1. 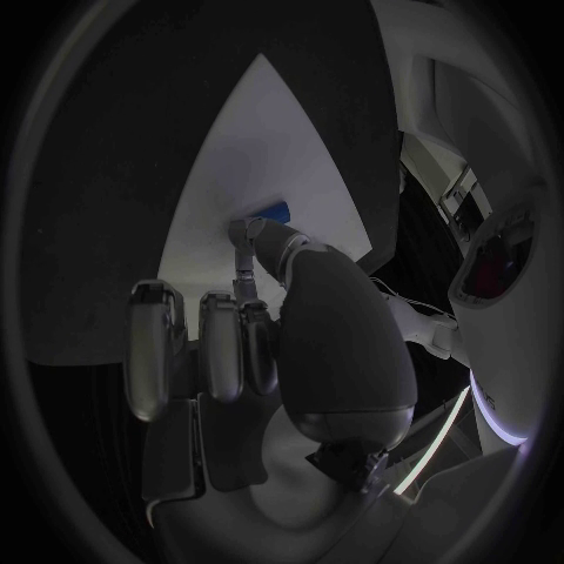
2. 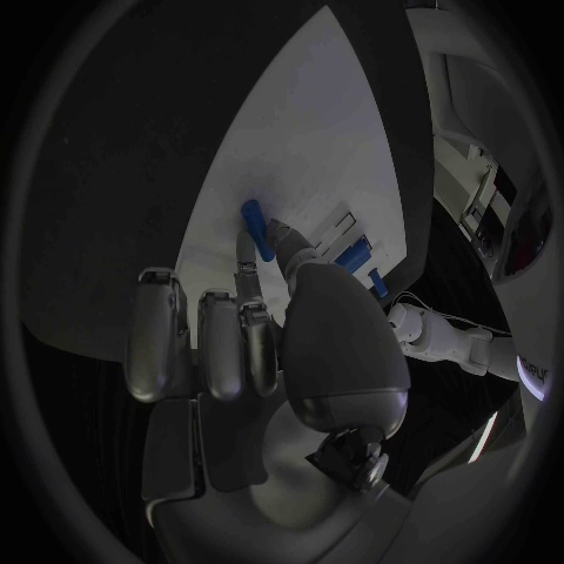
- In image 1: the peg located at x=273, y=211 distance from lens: 0.130m.
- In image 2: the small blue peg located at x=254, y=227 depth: 0.124m.
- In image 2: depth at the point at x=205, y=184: 0.098m.
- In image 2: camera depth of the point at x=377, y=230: 0.195m.
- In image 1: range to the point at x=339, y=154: 0.113m.
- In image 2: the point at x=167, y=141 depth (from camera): 0.070m.
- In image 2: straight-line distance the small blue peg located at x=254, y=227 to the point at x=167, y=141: 0.083m.
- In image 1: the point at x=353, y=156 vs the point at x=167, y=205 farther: The point at x=353, y=156.
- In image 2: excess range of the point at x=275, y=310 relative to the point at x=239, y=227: 0.127m.
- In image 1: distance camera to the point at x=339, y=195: 0.155m.
